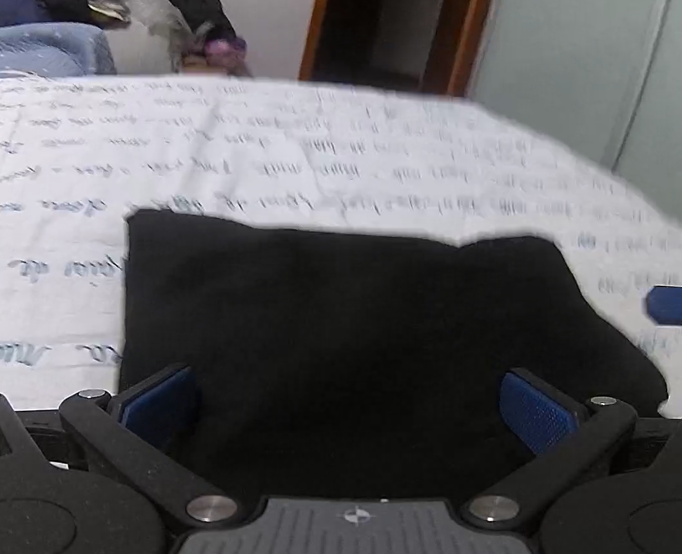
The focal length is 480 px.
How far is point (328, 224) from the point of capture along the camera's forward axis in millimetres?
327

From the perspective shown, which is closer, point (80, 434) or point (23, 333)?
point (80, 434)

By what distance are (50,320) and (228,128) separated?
310mm

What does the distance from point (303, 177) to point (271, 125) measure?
130mm

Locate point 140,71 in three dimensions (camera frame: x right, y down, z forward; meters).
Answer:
(-0.822, -0.820, 1.707)

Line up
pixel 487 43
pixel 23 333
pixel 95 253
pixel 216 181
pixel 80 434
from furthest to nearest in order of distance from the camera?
pixel 487 43 → pixel 216 181 → pixel 95 253 → pixel 23 333 → pixel 80 434

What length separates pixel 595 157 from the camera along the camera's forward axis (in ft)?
3.111

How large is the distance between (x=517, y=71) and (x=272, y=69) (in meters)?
1.547

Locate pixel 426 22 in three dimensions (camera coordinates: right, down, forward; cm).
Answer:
(61.9, -186.4, 315.7)

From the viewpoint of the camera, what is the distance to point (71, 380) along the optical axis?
17.2 cm

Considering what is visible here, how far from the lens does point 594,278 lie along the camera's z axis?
1.099 ft

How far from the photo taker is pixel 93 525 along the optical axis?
55mm

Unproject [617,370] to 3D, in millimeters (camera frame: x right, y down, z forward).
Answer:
(133, 47, 203)

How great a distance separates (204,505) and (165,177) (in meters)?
0.317

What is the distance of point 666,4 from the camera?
68.5 centimetres

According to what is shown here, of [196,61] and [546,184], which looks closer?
[546,184]

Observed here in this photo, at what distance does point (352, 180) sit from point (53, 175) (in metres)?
0.244

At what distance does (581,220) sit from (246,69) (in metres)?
2.222

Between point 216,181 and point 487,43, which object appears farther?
point 487,43

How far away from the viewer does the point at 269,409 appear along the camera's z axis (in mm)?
162

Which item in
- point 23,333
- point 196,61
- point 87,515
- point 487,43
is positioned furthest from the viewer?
point 196,61

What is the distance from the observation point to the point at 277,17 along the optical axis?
7.375 feet

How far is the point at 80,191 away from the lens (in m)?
0.300
